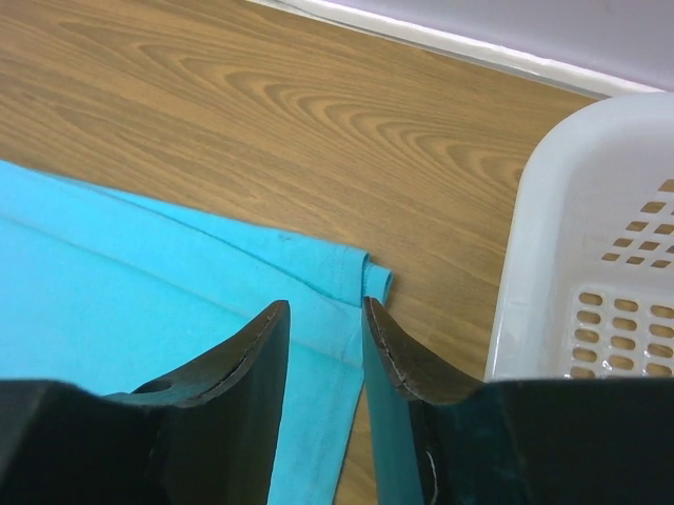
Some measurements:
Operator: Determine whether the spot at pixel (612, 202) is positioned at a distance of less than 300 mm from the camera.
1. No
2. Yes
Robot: 2. Yes
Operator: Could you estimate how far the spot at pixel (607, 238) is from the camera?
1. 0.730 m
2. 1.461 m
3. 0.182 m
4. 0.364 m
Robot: 3. 0.182 m
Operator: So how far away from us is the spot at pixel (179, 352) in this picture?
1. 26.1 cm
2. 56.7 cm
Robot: 1. 26.1 cm
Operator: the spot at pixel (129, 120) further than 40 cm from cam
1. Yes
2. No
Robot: 2. No
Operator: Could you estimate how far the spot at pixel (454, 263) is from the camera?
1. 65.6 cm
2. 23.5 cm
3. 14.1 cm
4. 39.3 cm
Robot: 2. 23.5 cm
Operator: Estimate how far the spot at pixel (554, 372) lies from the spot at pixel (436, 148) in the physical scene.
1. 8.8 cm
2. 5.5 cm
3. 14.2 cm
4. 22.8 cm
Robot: 3. 14.2 cm
